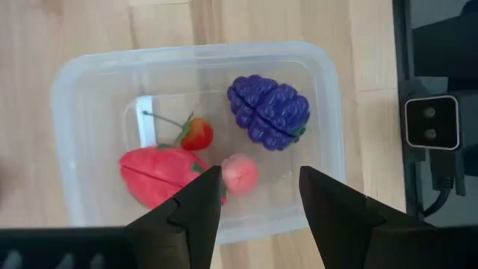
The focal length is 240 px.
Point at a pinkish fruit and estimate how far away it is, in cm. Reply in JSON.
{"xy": [240, 173], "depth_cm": 17.3}
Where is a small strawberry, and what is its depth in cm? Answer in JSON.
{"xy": [196, 134], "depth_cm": 17.5}
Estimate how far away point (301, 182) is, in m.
0.105
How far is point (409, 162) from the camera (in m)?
0.231
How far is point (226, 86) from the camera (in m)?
0.200
